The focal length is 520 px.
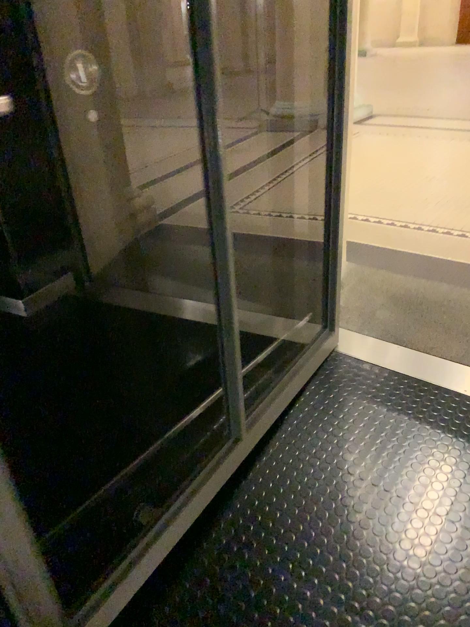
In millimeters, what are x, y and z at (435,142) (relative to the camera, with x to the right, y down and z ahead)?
(1789, -1459, 4621)

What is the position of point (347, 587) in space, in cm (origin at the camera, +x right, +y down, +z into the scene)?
(26, 64, 119)

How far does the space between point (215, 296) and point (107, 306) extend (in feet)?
1.04

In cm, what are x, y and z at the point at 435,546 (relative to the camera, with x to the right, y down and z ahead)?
(49, 58, 126)

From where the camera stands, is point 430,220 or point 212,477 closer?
point 212,477

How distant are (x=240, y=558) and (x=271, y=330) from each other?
25.6 inches

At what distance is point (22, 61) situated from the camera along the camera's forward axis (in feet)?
2.78

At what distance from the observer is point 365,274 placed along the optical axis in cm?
257

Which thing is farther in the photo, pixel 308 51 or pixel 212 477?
pixel 308 51

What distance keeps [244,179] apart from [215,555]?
96cm

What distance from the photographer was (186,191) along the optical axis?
3.66 ft

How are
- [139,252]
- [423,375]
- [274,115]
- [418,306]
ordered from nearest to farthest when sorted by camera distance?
1. [139,252]
2. [274,115]
3. [423,375]
4. [418,306]

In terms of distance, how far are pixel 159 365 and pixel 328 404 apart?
25.9 inches

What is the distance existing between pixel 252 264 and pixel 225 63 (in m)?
0.60

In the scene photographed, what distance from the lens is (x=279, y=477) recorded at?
1.48 m

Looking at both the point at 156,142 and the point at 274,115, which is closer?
the point at 156,142

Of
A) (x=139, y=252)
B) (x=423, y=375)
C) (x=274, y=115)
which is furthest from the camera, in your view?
(x=423, y=375)

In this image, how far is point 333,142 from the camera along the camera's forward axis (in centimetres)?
186

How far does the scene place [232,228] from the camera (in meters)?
1.40

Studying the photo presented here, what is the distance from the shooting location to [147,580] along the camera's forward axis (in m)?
1.27

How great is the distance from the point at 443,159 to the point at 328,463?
3471 millimetres

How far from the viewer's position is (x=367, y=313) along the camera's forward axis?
2219 mm

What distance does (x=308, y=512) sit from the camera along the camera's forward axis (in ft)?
4.51
